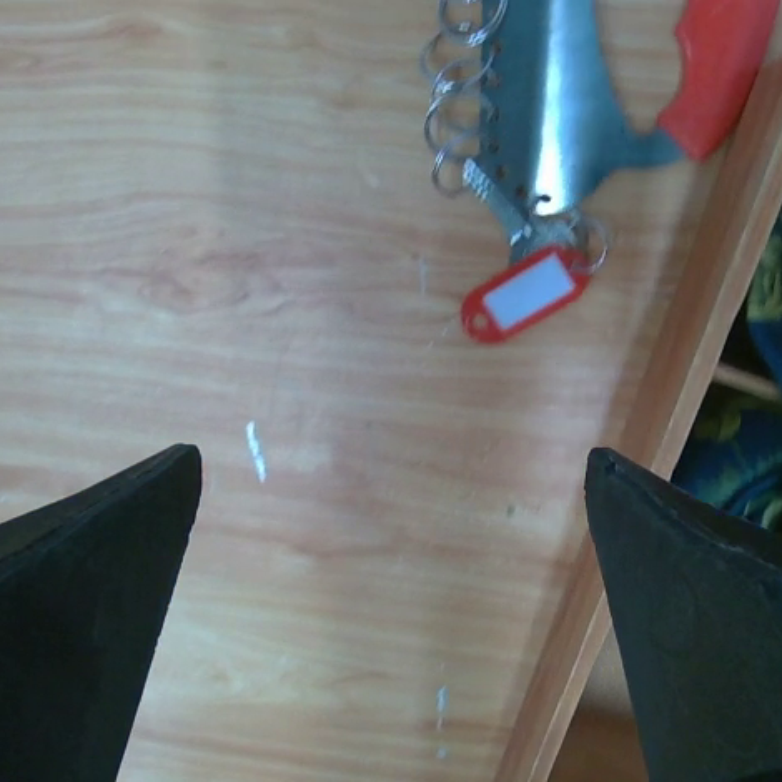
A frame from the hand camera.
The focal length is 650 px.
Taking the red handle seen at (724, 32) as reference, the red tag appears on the left side in the photo.
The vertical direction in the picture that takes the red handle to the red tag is down.
